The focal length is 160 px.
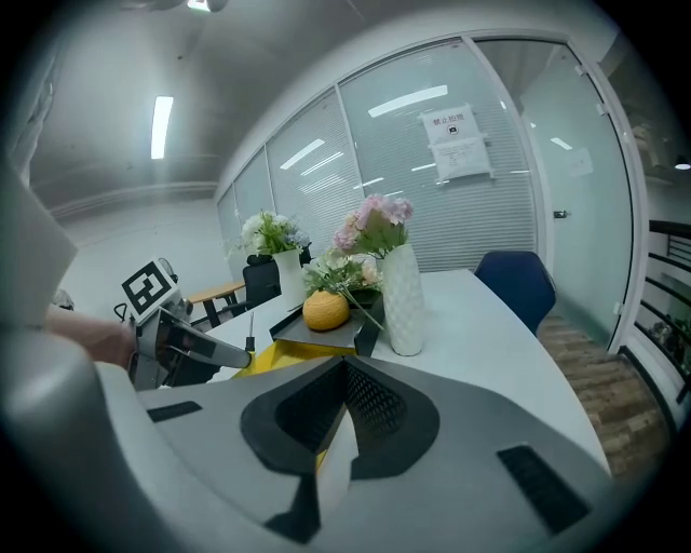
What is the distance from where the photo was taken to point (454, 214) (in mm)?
856

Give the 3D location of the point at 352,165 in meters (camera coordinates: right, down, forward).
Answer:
(0.062, -0.851, 1.117)

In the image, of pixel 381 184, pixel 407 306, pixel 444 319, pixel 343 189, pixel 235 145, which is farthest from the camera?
pixel 235 145

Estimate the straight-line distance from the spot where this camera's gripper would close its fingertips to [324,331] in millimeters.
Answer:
225

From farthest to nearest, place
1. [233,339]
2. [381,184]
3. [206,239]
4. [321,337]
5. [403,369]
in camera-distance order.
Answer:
[206,239] → [381,184] → [233,339] → [321,337] → [403,369]

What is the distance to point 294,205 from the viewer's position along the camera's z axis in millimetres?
1583

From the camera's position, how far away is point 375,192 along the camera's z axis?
1.09 meters

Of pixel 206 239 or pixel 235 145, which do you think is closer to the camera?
pixel 235 145

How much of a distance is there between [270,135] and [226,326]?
216.8cm

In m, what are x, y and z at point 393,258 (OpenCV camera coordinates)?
(0.078, -0.028, 0.252)

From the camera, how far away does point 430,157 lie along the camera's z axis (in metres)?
0.82

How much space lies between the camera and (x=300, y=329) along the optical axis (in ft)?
1.13

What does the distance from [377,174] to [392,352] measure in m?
1.16

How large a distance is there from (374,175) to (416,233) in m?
0.52

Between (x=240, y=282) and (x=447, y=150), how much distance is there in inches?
99.33

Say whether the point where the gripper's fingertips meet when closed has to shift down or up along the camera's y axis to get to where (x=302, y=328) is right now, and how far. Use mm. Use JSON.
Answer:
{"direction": "down", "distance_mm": 64}

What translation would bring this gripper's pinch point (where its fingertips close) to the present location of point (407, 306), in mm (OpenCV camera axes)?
(110, -4, 147)

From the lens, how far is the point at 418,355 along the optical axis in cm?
27.7

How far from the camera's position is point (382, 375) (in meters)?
0.08

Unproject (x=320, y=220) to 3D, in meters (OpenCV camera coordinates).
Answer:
(-0.223, -0.505, 1.438)

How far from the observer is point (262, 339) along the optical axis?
0.45 metres

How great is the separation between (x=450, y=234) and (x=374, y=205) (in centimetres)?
92.9

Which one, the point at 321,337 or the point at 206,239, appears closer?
the point at 321,337

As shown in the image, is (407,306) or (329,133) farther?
(329,133)

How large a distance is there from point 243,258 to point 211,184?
2.02 m

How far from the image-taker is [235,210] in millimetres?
2456

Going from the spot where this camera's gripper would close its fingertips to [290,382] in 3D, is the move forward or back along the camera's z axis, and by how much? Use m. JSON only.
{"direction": "back", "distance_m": 0.036}
